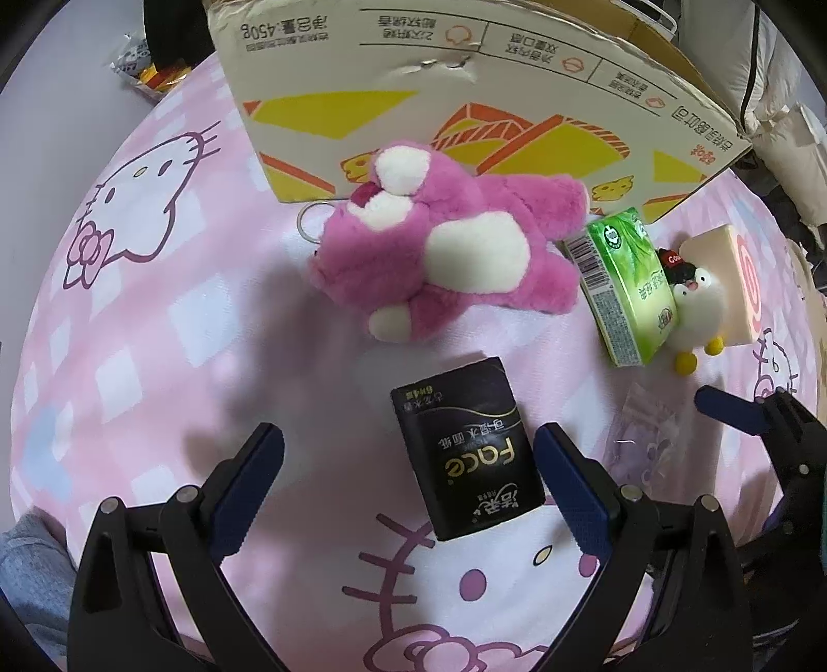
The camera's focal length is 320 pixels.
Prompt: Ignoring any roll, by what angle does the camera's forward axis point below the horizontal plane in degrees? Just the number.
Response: 76

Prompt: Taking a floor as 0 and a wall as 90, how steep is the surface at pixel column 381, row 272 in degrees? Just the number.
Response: 37

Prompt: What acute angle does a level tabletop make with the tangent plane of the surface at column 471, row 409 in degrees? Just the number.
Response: 10

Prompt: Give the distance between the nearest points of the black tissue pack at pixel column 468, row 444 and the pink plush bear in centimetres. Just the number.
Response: 1.5

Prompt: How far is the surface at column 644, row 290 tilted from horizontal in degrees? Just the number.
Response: 9

